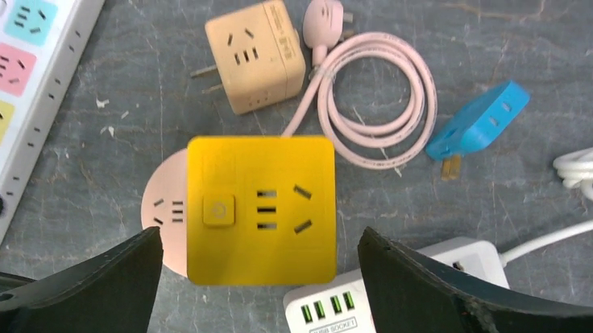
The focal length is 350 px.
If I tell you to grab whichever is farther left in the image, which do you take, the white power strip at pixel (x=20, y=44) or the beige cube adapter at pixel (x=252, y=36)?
The white power strip

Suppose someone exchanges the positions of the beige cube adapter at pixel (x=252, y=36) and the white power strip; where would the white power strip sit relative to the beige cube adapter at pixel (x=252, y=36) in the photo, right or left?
Right

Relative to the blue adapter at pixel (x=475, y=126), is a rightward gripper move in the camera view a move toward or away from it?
Toward

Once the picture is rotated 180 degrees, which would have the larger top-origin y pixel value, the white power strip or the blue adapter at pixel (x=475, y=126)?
The white power strip

